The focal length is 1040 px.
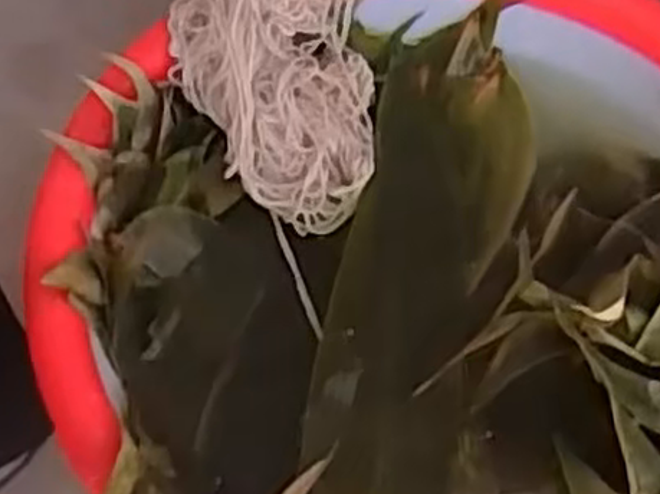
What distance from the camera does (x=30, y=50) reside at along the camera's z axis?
1.059m

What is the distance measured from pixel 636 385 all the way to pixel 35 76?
797 millimetres

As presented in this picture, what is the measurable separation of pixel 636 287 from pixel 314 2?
233 millimetres

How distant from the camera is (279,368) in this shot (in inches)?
19.46

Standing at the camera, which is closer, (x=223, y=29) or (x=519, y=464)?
(x=519, y=464)

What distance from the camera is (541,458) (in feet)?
1.499

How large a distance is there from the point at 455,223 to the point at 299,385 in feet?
0.380

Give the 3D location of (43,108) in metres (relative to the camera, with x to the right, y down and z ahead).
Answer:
(-0.293, -0.143, 1.052)

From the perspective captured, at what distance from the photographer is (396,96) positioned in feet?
1.839

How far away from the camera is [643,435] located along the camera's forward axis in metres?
0.414

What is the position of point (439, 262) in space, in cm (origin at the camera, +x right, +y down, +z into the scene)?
(5.4, 0.7, 52.0)

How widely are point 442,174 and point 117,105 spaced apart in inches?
6.66

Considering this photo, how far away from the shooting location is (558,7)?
1.826 feet

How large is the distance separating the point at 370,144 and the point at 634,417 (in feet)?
0.629

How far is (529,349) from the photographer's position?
1.520 feet

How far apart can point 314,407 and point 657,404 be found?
5.75 inches

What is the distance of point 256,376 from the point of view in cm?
49.5

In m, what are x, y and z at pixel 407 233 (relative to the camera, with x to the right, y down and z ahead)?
(0.038, -0.007, 0.518)

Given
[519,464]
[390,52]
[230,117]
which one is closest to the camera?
[519,464]

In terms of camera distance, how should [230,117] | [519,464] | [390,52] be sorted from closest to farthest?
[519,464], [230,117], [390,52]

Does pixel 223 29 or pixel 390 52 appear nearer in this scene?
pixel 223 29

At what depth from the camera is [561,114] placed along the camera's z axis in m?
0.591
